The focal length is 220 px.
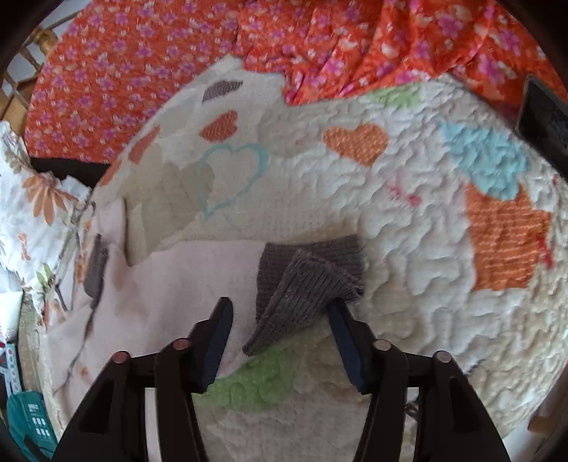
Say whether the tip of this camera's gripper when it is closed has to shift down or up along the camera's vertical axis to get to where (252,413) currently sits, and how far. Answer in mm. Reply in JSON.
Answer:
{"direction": "down", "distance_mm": 78}

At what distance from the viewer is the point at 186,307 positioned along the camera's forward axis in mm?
167

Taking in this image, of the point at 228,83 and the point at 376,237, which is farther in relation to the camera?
the point at 228,83

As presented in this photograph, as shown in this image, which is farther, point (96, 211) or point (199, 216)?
point (96, 211)

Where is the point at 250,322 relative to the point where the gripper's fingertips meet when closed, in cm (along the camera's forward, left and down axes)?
(1.4, 2.2, 1.7)

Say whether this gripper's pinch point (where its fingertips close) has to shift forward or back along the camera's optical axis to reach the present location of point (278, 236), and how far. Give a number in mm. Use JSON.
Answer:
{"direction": "forward", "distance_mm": 33}

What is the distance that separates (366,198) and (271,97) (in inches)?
7.57

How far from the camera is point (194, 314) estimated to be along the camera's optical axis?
0.161m

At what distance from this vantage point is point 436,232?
115 millimetres

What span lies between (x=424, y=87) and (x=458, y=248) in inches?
7.30

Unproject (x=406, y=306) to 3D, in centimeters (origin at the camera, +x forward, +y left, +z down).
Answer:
(11.0, -7.4, 3.6)

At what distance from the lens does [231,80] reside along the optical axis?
284 mm

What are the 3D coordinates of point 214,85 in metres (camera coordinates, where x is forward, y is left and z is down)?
(0.295, 0.114, -0.277)

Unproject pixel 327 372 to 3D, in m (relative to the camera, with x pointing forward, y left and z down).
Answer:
(0.113, -0.028, 0.077)

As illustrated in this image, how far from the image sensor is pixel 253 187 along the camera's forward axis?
189mm

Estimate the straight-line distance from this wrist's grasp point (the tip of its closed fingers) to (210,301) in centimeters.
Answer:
6.5

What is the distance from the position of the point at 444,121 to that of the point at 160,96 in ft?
1.735

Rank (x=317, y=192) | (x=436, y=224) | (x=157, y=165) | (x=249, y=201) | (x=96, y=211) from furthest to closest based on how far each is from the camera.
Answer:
1. (x=96, y=211)
2. (x=157, y=165)
3. (x=249, y=201)
4. (x=317, y=192)
5. (x=436, y=224)

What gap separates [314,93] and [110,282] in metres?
0.316

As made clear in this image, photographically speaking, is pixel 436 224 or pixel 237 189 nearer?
pixel 436 224

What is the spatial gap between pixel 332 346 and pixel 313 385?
0.090 feet

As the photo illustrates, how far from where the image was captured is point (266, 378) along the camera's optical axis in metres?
0.123

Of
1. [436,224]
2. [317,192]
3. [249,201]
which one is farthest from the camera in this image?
[249,201]

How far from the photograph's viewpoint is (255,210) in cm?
17.9

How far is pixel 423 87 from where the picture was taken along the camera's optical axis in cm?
15.2

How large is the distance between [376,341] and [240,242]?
0.417ft

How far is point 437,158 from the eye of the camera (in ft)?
0.426
